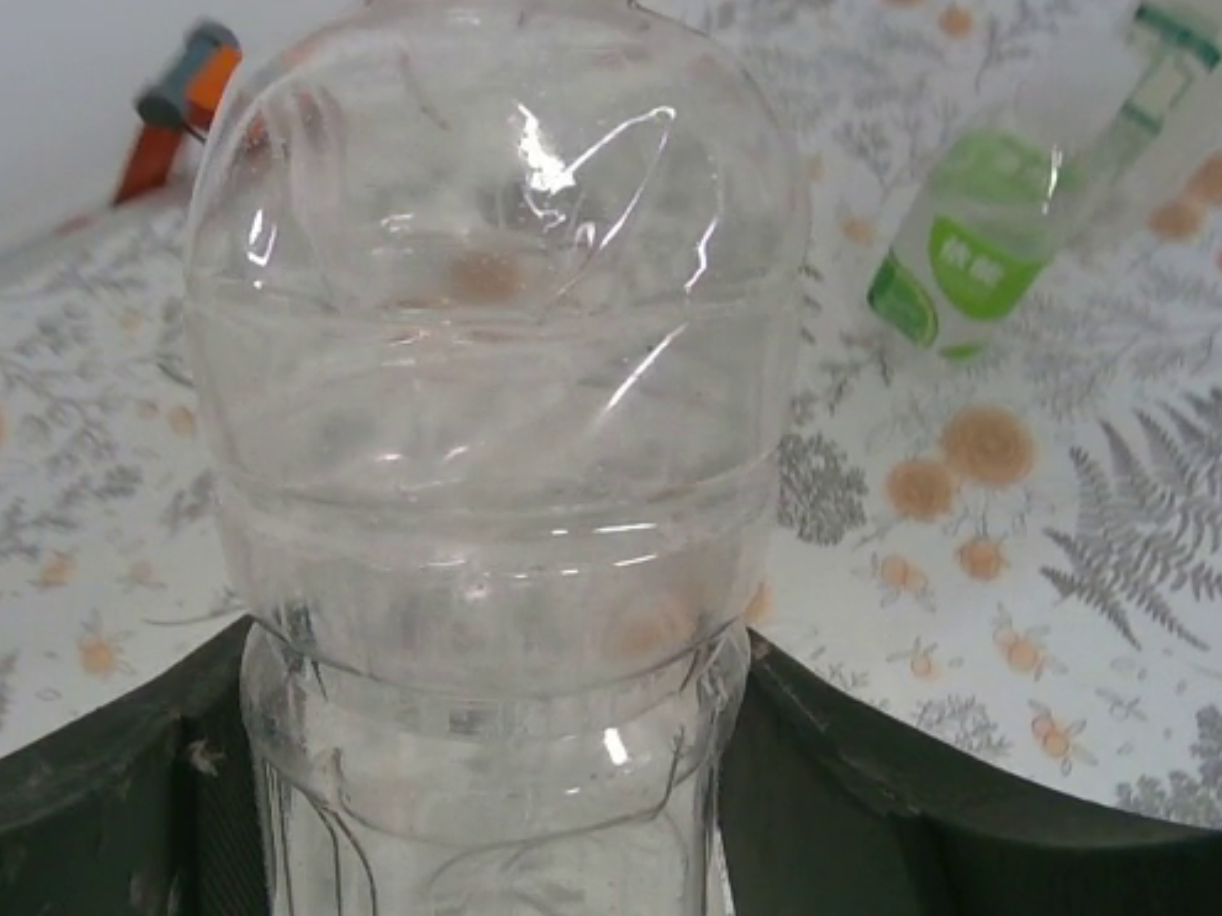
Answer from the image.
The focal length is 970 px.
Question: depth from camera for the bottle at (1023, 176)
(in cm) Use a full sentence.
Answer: From where the picture was taken, the bottle at (1023, 176) is about 35.3 cm away.

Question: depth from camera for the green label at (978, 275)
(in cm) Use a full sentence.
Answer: From where the picture was taken, the green label at (978, 275) is about 38.5 cm away.

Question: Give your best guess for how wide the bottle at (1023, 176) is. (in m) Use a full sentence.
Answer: From the image, the width of the bottle at (1023, 176) is estimated at 0.057 m.

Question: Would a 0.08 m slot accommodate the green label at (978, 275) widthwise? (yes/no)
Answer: Yes

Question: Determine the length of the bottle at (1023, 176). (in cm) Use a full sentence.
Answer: Measured end to end, the bottle at (1023, 176) is approximately 13.7 cm.

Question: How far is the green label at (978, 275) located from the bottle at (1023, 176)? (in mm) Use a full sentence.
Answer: The distance separating the green label at (978, 275) and the bottle at (1023, 176) is roughly 43 mm.

